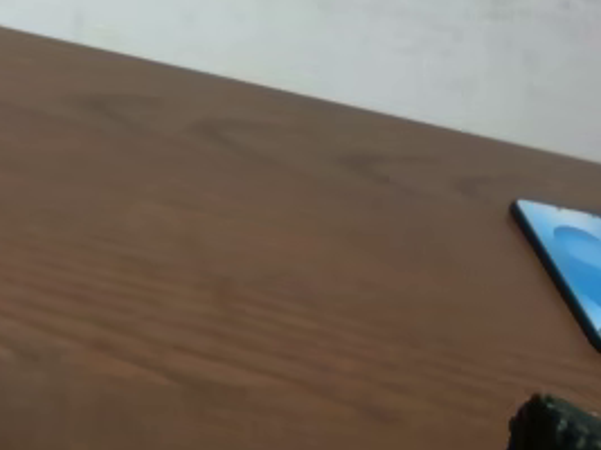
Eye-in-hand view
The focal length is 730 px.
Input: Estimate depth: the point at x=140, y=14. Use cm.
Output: ~58 centimetres
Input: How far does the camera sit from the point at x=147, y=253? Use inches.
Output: ~15 inches
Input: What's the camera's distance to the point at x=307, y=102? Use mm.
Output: ~631 millimetres
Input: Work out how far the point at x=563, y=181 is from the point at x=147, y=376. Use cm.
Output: ~45 centimetres
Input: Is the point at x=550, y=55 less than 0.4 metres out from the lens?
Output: no
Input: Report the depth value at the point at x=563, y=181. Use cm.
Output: ~66 centimetres
